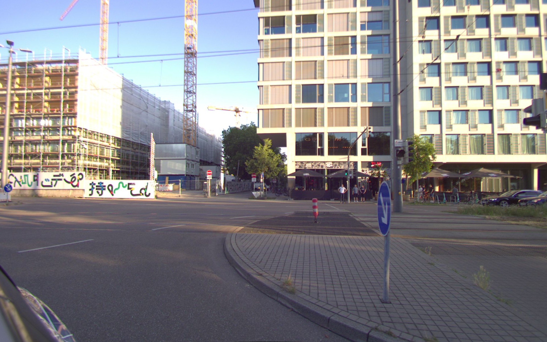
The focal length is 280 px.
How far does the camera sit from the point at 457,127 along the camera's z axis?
1324 inches

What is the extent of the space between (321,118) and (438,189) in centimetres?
1684

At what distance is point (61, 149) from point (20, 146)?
7.11 metres

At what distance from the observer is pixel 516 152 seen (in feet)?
108

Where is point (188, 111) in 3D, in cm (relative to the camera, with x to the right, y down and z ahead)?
(-1780, -1251, 6250)

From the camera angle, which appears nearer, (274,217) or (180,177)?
(274,217)

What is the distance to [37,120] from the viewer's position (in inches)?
1837

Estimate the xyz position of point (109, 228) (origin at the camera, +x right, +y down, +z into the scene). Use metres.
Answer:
(-5.19, 1.84, 9.27)

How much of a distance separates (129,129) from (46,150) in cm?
1494

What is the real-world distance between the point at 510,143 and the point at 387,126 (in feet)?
45.0

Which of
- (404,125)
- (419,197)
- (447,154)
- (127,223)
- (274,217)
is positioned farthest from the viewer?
(404,125)

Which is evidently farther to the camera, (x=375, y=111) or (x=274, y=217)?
(x=375, y=111)

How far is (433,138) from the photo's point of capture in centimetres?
3399

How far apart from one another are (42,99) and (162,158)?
842 inches

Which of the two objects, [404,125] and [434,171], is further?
[404,125]

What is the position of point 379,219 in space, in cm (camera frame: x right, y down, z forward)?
(428, 188, 1101)

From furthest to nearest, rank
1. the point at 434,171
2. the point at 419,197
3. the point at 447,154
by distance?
1. the point at 447,154
2. the point at 434,171
3. the point at 419,197

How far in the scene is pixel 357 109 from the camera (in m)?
36.7

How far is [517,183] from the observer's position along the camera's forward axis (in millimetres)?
77809

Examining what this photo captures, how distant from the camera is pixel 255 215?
13.2 m

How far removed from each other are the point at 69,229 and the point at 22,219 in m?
4.95

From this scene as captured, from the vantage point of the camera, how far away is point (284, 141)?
146ft

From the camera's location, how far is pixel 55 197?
111 ft
